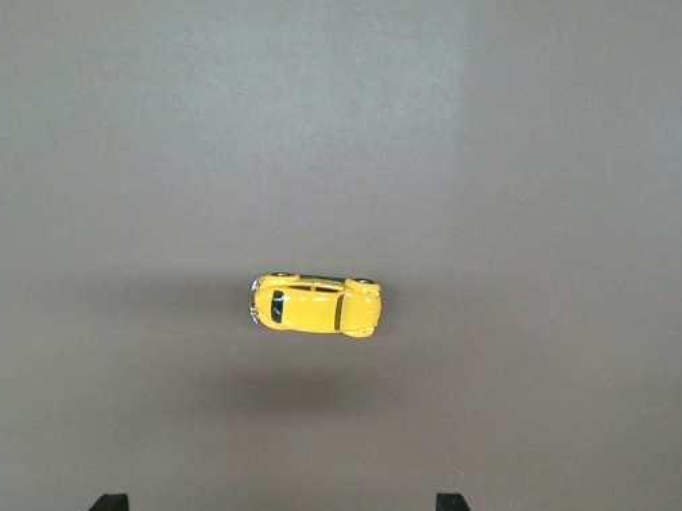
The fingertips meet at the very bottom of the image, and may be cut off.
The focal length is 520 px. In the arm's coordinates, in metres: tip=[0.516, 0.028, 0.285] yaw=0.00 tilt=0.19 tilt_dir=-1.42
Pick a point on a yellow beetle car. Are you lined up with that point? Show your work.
Yellow beetle car: pixel (287, 302)
Where the gripper would land: (294, 298)
Gap right in the image ≈ -0.005 m
Gap up in the image ≈ -0.004 m
Image right, in the arm's axes = (cos(yaw), sin(yaw)) = (cos(0.00), sin(0.00)) = (1.000, 0.000)
Image up, in the arm's axes = (-sin(yaw), cos(yaw)) = (0.000, 1.000)
Move = gap right × image right + gap up × image up = -0.005 × (1.000, 0.000) + (-0.004) × (0.000, 1.000) = (-0.005, -0.004) m
New position = tip + move = (0.516, 0.028) + (-0.005, -0.004) = (0.511, 0.024) m
Distance to move = √((-0.005)² + (-0.004)²) = 0.006 m
Lined up (within 0.02 m)? 0.006 < 0.02, so yes
